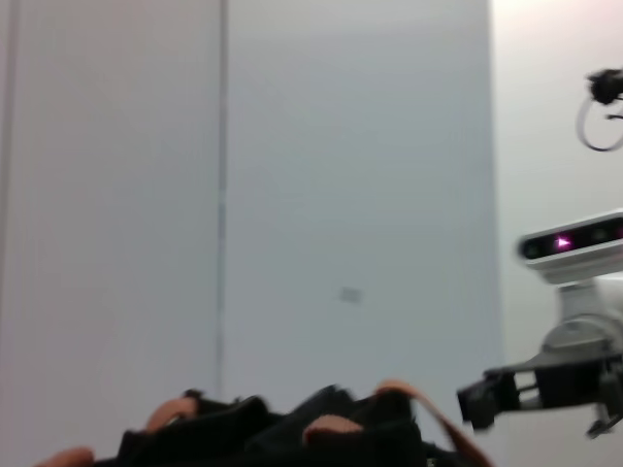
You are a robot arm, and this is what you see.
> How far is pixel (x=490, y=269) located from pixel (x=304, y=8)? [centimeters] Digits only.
47.0
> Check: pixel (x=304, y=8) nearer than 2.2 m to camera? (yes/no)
Yes
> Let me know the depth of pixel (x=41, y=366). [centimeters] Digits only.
61.3
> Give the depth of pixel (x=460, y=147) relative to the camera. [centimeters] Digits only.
87.2
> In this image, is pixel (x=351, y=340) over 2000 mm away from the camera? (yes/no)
No
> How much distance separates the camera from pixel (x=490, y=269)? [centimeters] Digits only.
84.5
